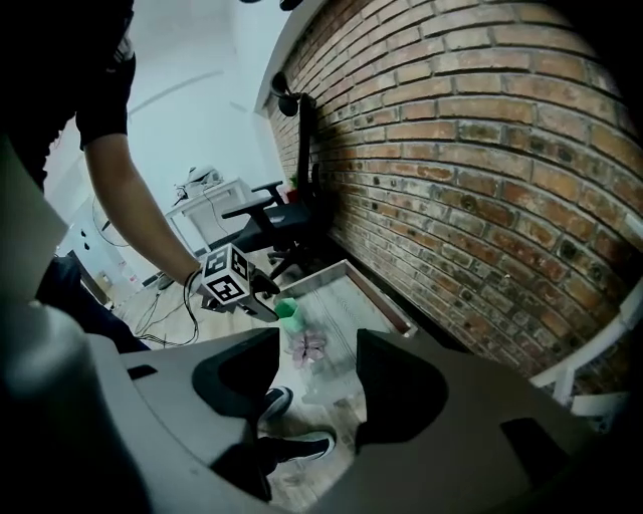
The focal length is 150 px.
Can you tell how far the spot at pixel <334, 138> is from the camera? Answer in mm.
657
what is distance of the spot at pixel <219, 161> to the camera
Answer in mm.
1418
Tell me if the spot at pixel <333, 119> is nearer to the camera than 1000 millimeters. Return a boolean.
true
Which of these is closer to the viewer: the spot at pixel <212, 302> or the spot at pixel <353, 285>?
spot at pixel <212, 302>
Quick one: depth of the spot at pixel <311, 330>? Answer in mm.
419
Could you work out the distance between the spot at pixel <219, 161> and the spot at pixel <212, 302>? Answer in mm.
1890
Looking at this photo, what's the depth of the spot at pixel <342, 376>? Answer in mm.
303
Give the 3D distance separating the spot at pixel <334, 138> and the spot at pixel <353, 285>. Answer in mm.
714
